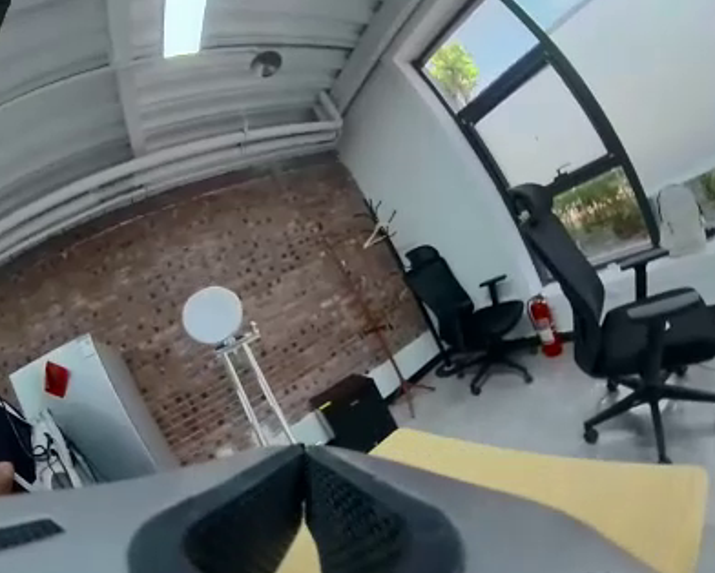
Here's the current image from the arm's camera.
The estimated depth of the surface at <139, 83> from the camera is 1.26 m.
The estimated depth of the surface at <396, 183> from the camera is 2.63 m.
The estimated depth of the surface at <400, 263> from the camera is 2.55 m.
The estimated depth of the surface at <217, 212> from the camera is 2.11 m.
The estimated depth of the surface at <177, 201> from the camera is 1.96 m.
The estimated depth of the surface at <207, 152> from the camera is 1.87 m.
